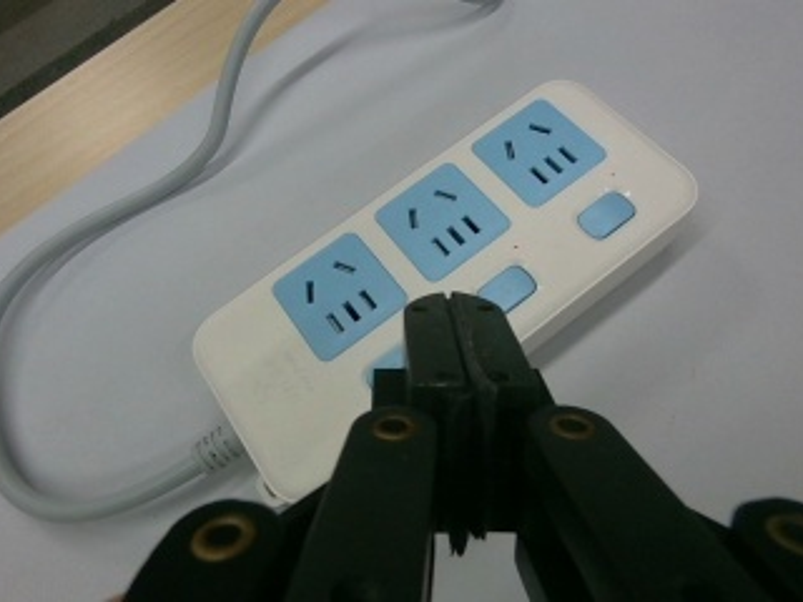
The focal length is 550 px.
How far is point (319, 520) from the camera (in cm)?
5.8
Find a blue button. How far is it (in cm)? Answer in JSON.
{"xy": [613, 209], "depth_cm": 17.8}
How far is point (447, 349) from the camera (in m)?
0.094
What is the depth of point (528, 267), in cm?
17.3
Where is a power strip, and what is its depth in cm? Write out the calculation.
Position in the image: (545, 206)
Edges: (234, 425), (647, 141)
Size in pixels = √((647 - 234)² + (425 - 141)²) = 501 px
Real size ≈ 16.6 cm
Depth = focal length × real size / size in pixels = 550 × 16.6 / 501 = 18.2 cm
